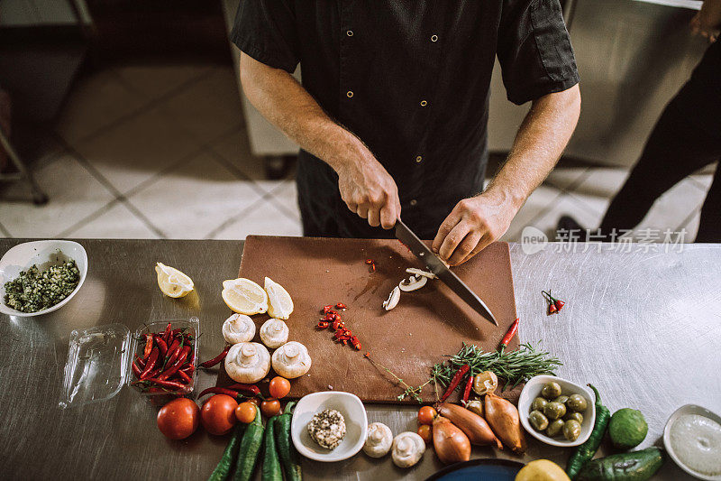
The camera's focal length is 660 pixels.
How far does the white mushroom seen at (248,362) lie from the point of view of this shot in mm? Answer in a sentence. It's roughly 941 mm from the lens.
How far does the green chili pepper seen at (591,440) lie from the point of view of this shot in mm? Answer in a sentence. It's roughly 905 mm from the lens.
How far does the white bowl of olives seen at (557,411) lie from the point of view of this shot in mm? Answer in a sentence. It's roughly 905 mm from the lens.
How far does the lemon wedge seen at (244,296) lie from the point of view of this shot in mm? Answer in a sentence. It's roughly 1030 mm from the lens.
How far does the small white bowl seen at (351,425) lie from the point of view of this shot in mm? Answer in a sentence. It's roughly 918 mm from the lens.
